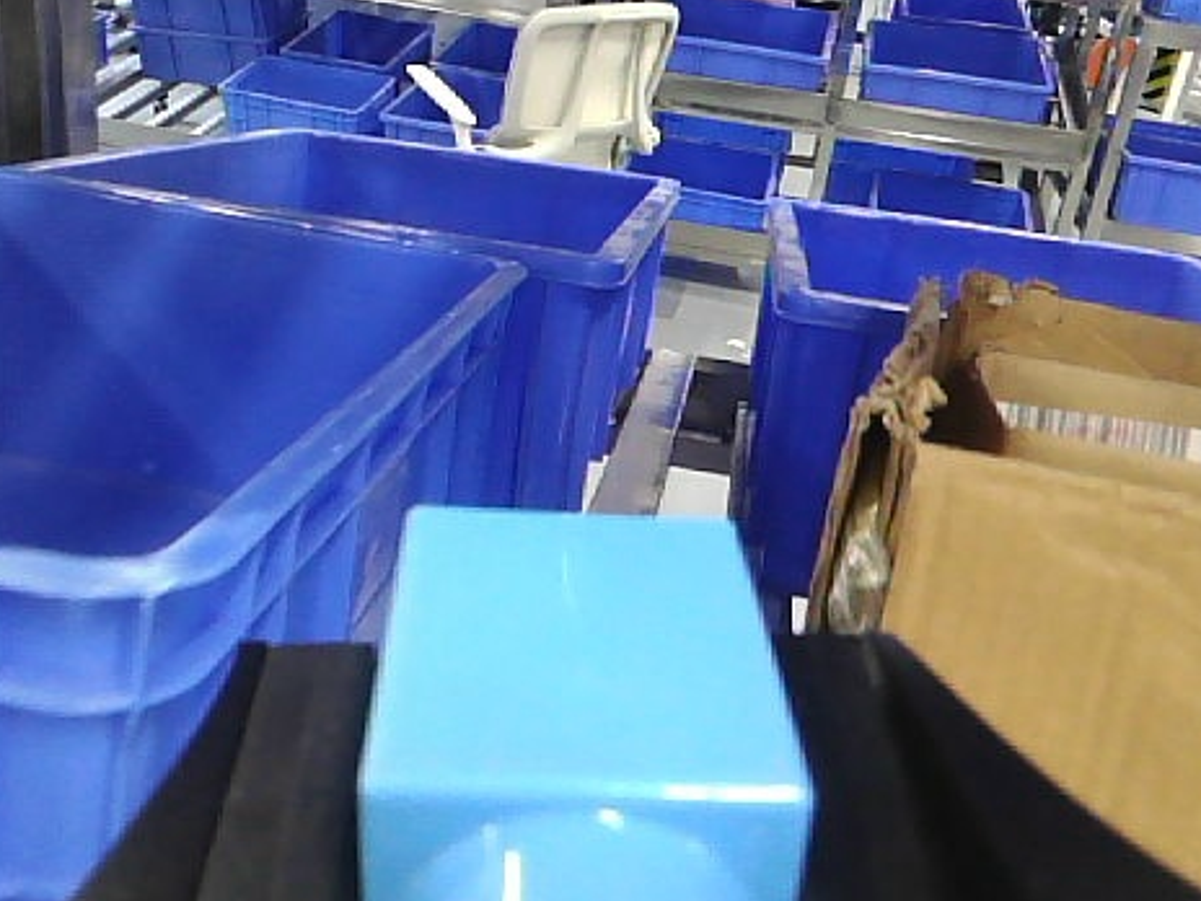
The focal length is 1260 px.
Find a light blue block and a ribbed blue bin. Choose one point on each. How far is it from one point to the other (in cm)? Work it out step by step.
Light blue block: pixel (588, 801), depth ~ 8.1 cm
Ribbed blue bin: pixel (71, 438), depth ~ 70.1 cm
Gap in the image plane ~ 27.2 cm
Depth gap = 70.1 - 8.1 = 62.0 cm
Total distance = sqrt(gap in the image plane**2 + depth gap**2) = sqrt(27.2**2 + 62.0**2) = 67.7 cm
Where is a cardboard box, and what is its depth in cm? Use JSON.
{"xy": [1163, 620], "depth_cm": 33.6}
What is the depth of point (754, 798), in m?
0.082
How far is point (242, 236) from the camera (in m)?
0.661
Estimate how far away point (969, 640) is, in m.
0.351
